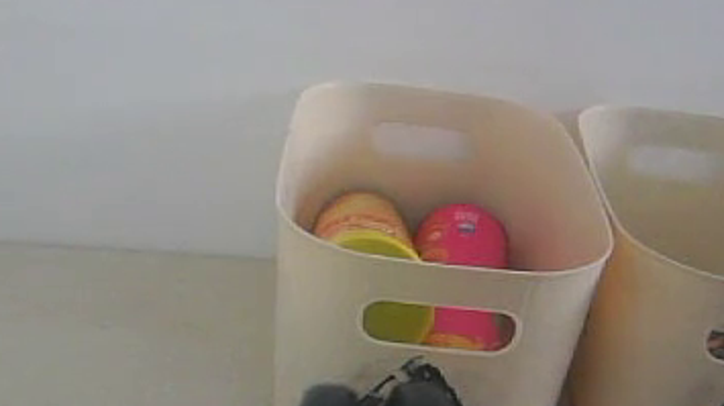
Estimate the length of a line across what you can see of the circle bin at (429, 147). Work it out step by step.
True size ≈ 15.7 cm
Opposite edges: (279, 238), (588, 306)
Size in pixels = √((588 - 279)² + (306 - 238)²) = 316 px
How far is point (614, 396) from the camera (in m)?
0.576
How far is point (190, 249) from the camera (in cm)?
73.7
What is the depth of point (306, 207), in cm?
65.7
